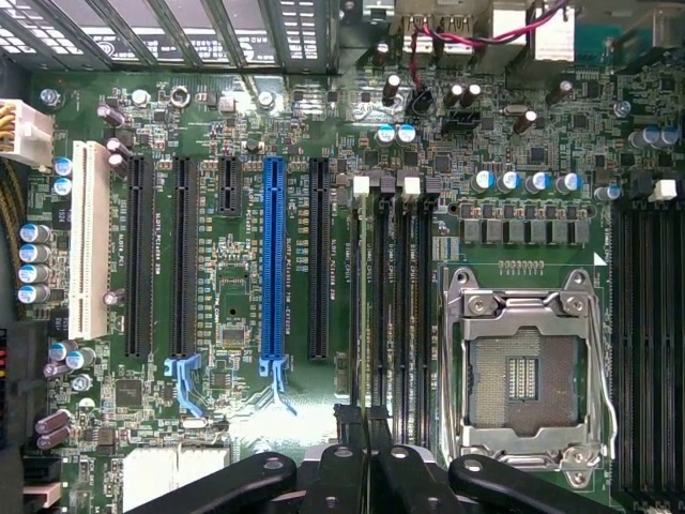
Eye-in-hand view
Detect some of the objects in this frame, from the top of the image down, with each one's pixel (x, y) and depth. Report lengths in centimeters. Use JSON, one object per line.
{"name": "white power connector", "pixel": [26, 134], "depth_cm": 17.5}
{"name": "black expansion slot", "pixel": [141, 174], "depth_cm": 18.7}
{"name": "black expansion slot", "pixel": [230, 181], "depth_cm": 18.8}
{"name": "black expansion slot", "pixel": [432, 186], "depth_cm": 18.0}
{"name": "black expansion slot", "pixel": [185, 194], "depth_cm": 18.8}
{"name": "black expansion slot", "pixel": [382, 206], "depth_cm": 19.0}
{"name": "black expansion slot", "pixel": [404, 215], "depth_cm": 19.5}
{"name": "black memory slot", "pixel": [354, 224], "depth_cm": 19.6}
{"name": "white expansion slot", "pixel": [89, 251], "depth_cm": 18.1}
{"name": "green computer motherboard", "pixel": [283, 253], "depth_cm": 19.3}
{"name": "black expansion slot", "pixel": [319, 268], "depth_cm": 19.5}
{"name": "black memory slot", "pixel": [643, 314], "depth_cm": 19.7}
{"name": "black memory slot", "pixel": [667, 315], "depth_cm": 19.8}
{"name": "black expansion slot", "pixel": [648, 335], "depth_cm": 19.7}
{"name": "blue expansion slot", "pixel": [273, 360], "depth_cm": 18.7}
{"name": "silver CPU socket", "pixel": [523, 381], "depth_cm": 19.5}

